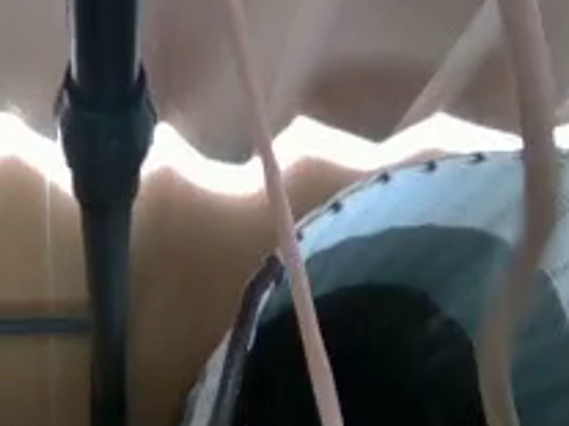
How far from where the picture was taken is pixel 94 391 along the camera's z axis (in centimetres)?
99.7

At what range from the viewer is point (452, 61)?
1.002m

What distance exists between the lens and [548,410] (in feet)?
2.815

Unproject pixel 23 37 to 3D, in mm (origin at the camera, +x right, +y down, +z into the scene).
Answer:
(-246, -164, 814)

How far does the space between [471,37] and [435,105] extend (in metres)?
0.141

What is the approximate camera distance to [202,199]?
1.088 metres

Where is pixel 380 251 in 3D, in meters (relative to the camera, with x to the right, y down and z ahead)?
(0.086, 0.035, 0.850)

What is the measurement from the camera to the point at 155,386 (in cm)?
102.0

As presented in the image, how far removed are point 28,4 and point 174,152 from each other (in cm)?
35.9

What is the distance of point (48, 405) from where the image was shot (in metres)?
0.998

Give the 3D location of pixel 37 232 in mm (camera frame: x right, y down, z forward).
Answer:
(-293, 23, 1036)

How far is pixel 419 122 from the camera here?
3.728 feet

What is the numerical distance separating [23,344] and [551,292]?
1.855 ft

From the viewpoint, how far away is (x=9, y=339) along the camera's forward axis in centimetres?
100.6

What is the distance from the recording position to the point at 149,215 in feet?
3.494
